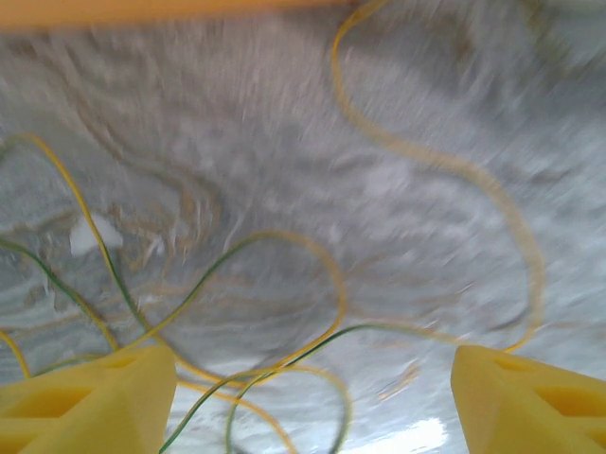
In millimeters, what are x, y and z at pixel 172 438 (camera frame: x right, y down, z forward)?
(-55, 87, 151)

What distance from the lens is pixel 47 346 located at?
15.1cm

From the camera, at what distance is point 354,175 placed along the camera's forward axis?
0.571ft

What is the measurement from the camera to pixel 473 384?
0.08m

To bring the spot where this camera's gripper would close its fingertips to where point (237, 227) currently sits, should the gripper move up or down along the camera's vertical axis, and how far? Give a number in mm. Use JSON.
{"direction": "up", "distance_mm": 35}

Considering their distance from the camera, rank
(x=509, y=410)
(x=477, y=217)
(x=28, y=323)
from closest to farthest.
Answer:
1. (x=509, y=410)
2. (x=28, y=323)
3. (x=477, y=217)

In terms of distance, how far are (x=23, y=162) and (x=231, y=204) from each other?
0.300 feet

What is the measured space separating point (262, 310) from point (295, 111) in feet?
0.31

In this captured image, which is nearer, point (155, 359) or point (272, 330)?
point (155, 359)

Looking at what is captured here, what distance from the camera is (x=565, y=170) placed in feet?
0.61

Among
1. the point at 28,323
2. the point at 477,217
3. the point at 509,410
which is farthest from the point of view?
the point at 477,217

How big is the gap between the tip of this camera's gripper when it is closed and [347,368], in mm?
76

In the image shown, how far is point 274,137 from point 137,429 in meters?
0.13

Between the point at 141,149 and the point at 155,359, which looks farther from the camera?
the point at 141,149

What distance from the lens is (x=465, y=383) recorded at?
8.7cm

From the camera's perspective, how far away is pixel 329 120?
17.6cm

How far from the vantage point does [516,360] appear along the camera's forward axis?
0.262ft

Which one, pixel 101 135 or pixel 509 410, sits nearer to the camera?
pixel 509 410

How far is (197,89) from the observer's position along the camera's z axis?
0.17 meters

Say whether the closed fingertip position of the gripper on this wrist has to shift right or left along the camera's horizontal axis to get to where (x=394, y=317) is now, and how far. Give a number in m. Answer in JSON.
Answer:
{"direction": "right", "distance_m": 0.038}

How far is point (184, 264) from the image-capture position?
6.33 inches

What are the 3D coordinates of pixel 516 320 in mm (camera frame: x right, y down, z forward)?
(98, 44, 173)

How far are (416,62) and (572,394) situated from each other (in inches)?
6.38

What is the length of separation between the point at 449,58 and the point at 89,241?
19.1 cm

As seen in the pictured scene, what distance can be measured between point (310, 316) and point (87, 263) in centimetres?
9.8

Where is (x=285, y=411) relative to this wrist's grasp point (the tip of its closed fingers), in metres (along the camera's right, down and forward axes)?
(-0.011, 0.043, 0.064)

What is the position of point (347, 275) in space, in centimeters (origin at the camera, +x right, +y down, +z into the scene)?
(1.8, 2.2, 16.7)
